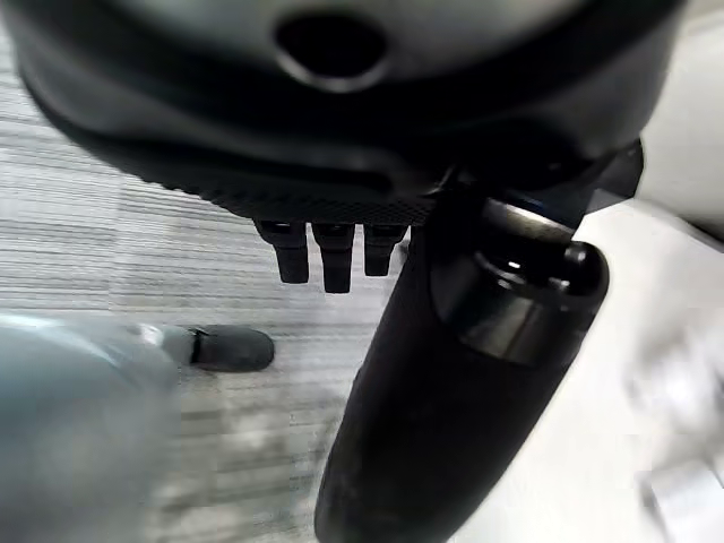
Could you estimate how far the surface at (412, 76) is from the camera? Approx. 4.8 cm
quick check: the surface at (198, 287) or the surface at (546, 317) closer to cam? The surface at (546, 317)
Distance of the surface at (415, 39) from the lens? Approx. 4.5 cm
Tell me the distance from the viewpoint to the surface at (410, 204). Approx. 7.0 cm
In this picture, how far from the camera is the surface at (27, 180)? Approx. 47.8 cm
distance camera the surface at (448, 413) Approx. 7.3 cm
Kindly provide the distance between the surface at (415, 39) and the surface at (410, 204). Approx. 2.9 cm
